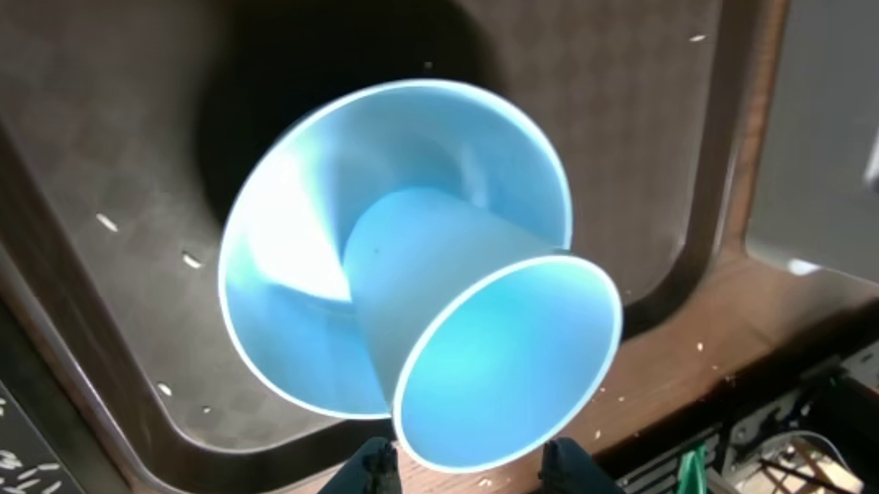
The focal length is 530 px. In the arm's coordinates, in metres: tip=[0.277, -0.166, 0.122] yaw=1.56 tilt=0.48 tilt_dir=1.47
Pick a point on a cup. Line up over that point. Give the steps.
Cup: pixel (488, 312)
Spot straight below the gripper: (307, 223)
Gap right in the image ~ 0.054 m
Gap up in the image ~ -0.031 m
Image right, in the arm's axes = (cos(yaw), sin(yaw)) = (cos(1.56), sin(1.56)) = (0.011, 1.000)
Image up, in the arm's axes = (-sin(yaw), cos(yaw)) = (-1.000, 0.011)
Move = gap right * image right + gap up * image up = 0.054 * (0.011, 1.000) + (-0.031) * (-1.000, 0.011) = (0.032, 0.054) m
New position = tip + move = (0.277, -0.166) + (0.032, 0.054) = (0.309, -0.112) m
Length of the move = sqrt(0.032**2 + 0.054**2) = 0.063 m
Lined up before the move (within 0.02 m)? 0.063 >= 0.02, so no
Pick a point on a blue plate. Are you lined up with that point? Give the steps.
Blue plate: pixel (416, 132)
Spot straight below the gripper: (307, 223)
Gap right in the image ~ 0.042 m
Gap up in the image ~ 0.029 m
Image right, in the arm's axes = (cos(yaw), sin(yaw)) = (cos(1.56), sin(1.56)) = (0.011, 1.000)
Image up, in the arm's axes = (-sin(yaw), cos(yaw)) = (-1.000, 0.011)
Move = gap right * image right + gap up * image up = 0.042 * (0.011, 1.000) + 0.029 * (-1.000, 0.011) = (-0.029, 0.042) m
New position = tip + move = (0.277, -0.166) + (-0.029, 0.042) = (0.248, -0.124) m
Length of the move = sqrt((-0.029)**2 + 0.042**2) = 0.051 m
Lined up (within 0.02 m)? 0.051 >= 0.02, so no
